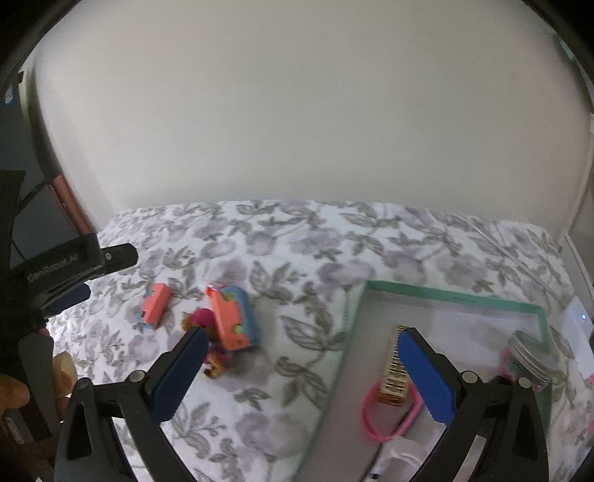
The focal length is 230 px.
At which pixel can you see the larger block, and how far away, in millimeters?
[234,319], 227 millimeters

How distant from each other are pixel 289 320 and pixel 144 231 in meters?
0.47

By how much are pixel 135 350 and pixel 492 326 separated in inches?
17.78

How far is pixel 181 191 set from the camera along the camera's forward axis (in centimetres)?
53.2

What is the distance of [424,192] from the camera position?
0.34 meters

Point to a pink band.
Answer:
(375, 419)

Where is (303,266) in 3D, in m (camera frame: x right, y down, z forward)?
(0.004, 0.007, 0.297)

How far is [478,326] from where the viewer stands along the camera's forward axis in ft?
0.60

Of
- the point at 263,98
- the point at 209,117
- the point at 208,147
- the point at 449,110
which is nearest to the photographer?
the point at 449,110

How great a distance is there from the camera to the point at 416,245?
28.6 cm

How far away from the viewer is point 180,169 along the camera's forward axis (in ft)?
1.59

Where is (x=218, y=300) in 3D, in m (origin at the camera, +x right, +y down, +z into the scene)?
(-0.090, 0.043, 0.235)

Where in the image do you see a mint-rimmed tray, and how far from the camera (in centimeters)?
(446, 297), 20.1 centimeters

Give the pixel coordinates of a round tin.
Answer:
(531, 356)

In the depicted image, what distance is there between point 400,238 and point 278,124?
27.8cm

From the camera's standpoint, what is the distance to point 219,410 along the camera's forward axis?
182 mm

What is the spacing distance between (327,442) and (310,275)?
0.19 m

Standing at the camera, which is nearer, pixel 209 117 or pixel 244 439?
pixel 244 439

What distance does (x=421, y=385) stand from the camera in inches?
2.95

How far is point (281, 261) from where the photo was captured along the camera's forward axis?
310 mm

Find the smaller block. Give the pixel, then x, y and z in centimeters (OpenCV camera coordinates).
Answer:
(156, 306), at (-20.5, 6.5, 27.3)

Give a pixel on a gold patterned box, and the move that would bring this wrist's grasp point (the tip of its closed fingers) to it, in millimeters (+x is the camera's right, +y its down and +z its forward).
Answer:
[394,375], offset (71, 52, 21)

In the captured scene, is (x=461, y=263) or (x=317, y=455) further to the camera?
(x=461, y=263)
